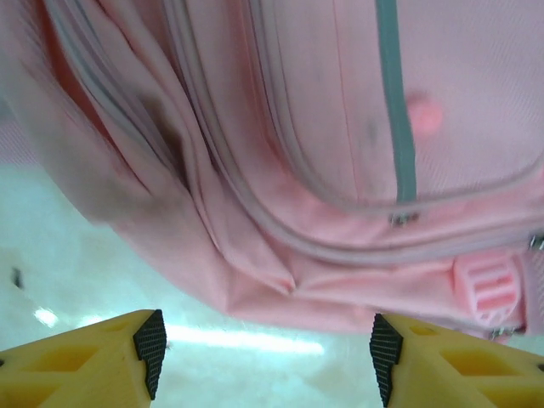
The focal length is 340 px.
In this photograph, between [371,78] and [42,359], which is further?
[371,78]

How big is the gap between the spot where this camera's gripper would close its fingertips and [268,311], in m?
0.071

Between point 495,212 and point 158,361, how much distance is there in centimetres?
16.9

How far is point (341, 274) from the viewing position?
16.3 cm

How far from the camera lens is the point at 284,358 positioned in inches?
8.07

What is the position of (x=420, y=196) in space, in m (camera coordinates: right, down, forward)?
(0.067, -0.004, 0.146)

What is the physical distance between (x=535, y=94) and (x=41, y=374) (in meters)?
0.197

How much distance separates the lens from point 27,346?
0.070 meters

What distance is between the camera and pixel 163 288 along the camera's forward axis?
181 mm

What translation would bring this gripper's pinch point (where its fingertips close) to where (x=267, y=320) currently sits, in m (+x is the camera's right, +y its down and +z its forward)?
(0.000, 0.021, 0.070)

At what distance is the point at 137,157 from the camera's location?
0.403ft

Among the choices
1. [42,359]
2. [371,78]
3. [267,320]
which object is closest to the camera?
[42,359]

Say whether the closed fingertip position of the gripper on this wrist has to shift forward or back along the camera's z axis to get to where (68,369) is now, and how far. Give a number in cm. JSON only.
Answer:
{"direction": "back", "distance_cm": 2.1}

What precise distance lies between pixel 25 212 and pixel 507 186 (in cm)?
22.8

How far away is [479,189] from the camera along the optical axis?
5.99 inches

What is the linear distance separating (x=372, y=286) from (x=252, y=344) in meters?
0.080

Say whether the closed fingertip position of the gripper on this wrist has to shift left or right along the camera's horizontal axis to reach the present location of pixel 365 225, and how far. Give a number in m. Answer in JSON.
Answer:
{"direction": "right", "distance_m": 0.044}

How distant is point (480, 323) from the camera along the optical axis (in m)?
0.185

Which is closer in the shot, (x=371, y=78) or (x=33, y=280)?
(x=371, y=78)

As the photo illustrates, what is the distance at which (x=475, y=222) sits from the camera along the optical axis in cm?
16.5

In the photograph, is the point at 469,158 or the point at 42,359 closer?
the point at 42,359

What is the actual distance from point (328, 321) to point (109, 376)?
0.133 meters

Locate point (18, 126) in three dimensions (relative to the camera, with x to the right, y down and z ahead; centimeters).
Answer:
(-11.5, -3.7, 15.3)

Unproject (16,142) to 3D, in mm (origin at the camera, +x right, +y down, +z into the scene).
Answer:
(-116, -30, 154)

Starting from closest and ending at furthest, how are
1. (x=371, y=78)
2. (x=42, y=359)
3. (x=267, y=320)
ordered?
(x=42, y=359) < (x=371, y=78) < (x=267, y=320)

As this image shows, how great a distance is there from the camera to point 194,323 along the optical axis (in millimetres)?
188

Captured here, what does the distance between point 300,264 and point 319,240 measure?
0.051ft
